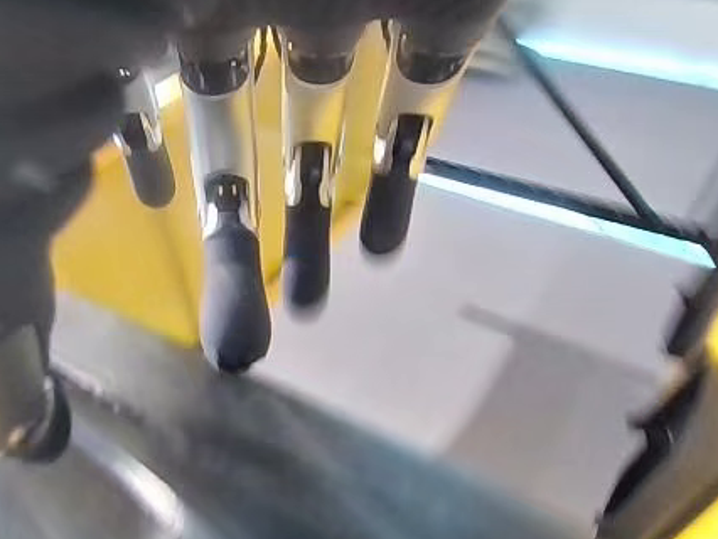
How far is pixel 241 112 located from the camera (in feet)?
0.45

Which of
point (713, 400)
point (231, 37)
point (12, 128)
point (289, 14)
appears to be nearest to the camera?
point (12, 128)

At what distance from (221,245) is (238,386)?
1.38 inches

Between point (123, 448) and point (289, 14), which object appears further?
point (123, 448)

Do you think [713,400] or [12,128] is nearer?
[12,128]

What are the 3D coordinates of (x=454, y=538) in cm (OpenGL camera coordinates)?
(1.8, -5.2, -10.3)

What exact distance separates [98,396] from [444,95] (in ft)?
0.39

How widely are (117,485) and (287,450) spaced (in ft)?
0.14

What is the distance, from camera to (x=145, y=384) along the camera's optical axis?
12.6 centimetres

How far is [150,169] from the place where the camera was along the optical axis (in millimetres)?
137

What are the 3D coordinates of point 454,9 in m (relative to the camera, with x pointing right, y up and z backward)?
(0.013, 0.038, -0.077)

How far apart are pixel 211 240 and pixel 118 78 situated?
0.07 meters

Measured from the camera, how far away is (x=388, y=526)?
11.4 cm

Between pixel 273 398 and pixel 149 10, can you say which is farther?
pixel 273 398

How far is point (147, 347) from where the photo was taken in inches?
5.26

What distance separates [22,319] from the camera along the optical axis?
63 mm

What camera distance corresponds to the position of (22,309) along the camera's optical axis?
0.205 feet

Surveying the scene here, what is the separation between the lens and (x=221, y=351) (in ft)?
0.39

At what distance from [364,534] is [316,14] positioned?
0.10 metres

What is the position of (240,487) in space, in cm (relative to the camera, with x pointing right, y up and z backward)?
(-2.8, -5.1, -11.5)

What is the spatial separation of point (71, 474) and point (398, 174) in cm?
12.0

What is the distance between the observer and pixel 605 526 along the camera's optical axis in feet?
1.76

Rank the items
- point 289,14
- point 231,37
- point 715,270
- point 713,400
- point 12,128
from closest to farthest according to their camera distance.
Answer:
point 12,128, point 289,14, point 231,37, point 713,400, point 715,270
